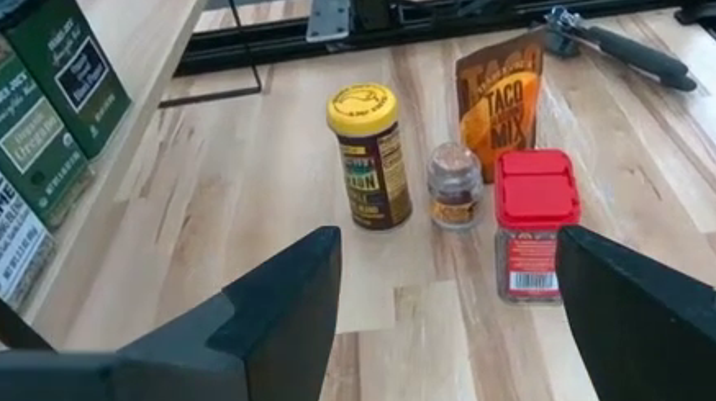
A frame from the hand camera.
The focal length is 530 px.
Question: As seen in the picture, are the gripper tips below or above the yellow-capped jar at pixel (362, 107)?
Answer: The gripper tips appear below the yellow-capped jar at pixel (362, 107) in the picture.

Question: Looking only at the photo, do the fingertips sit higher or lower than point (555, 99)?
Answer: In the photo, the fingertips appear lower than point (555, 99).

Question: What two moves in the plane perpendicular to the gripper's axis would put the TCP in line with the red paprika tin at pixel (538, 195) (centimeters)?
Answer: It's 6.6cm right and 7.0cm down.

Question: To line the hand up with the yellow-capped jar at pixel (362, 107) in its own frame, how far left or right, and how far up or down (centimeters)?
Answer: It's 4.1cm left and 3.2cm down.

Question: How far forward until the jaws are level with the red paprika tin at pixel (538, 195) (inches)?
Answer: About 7.5in.

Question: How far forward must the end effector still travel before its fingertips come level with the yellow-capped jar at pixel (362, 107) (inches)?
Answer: Close to 9.8in.

